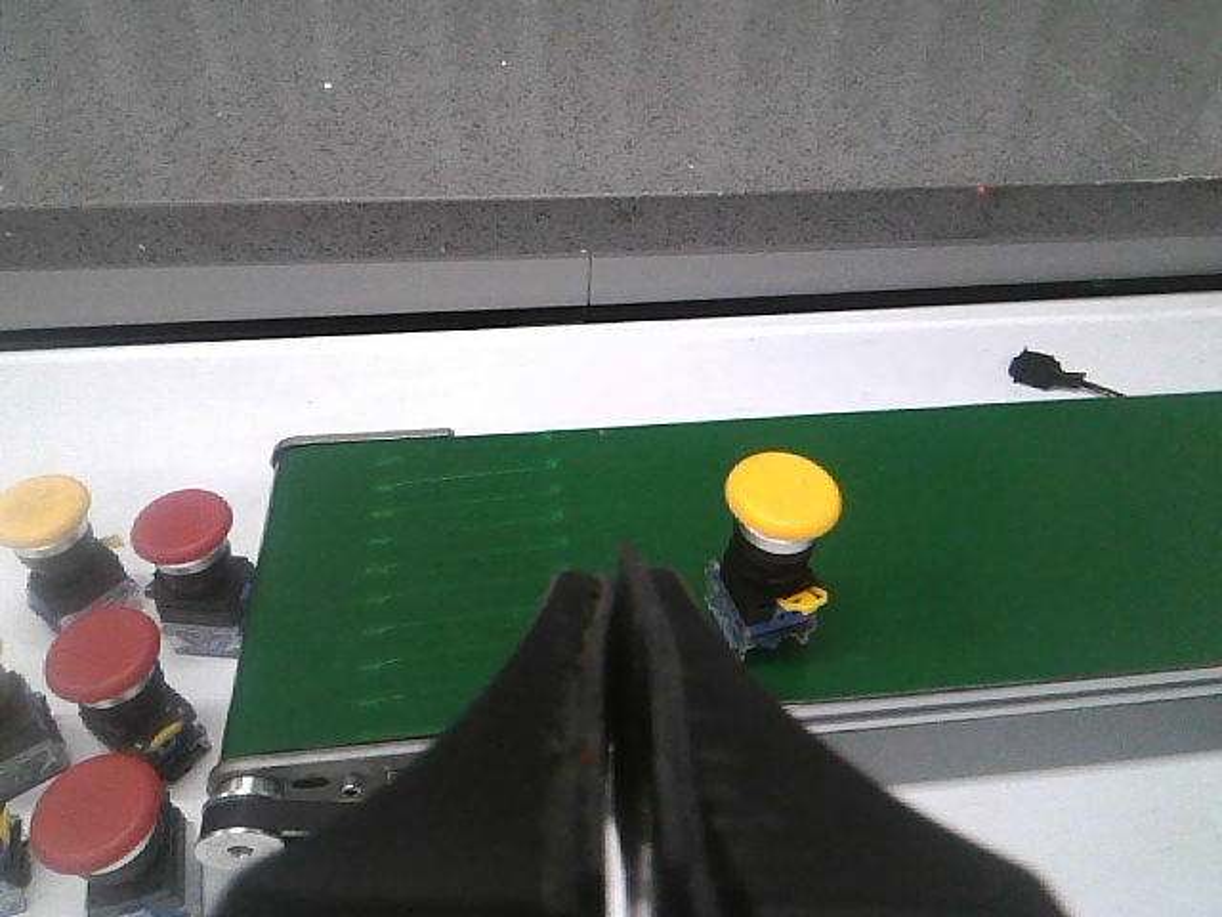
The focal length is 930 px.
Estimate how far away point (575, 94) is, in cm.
63.4
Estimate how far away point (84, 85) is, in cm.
61.3
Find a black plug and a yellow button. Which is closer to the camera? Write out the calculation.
Black plug: pixel (1037, 371), depth ≈ 57.3 cm
Yellow button: pixel (778, 491), depth ≈ 30.9 cm
Comparison: 30.9 < 57.3
Answer: yellow button
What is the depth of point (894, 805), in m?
0.068
